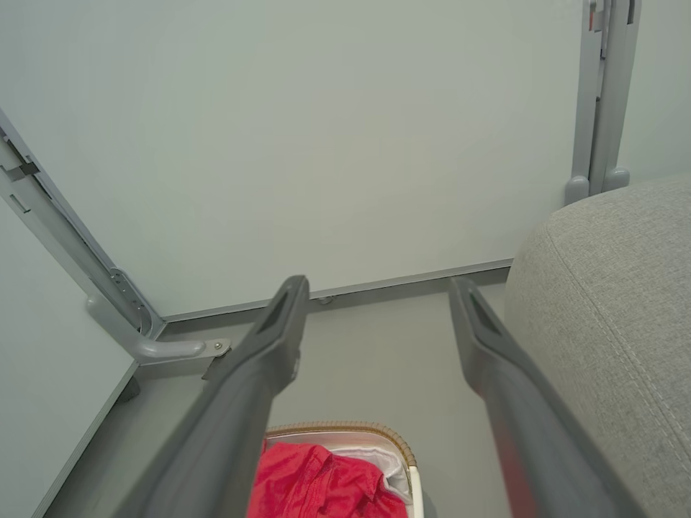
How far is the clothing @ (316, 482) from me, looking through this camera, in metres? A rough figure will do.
approximately 0.42 metres
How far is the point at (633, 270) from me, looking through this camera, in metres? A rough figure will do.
approximately 0.27 metres
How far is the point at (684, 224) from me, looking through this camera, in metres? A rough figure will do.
approximately 0.27 metres
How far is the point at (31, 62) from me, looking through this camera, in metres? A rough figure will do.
approximately 0.57 metres
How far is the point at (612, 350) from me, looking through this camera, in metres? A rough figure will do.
approximately 0.24 metres
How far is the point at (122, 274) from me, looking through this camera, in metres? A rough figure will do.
approximately 0.82 metres
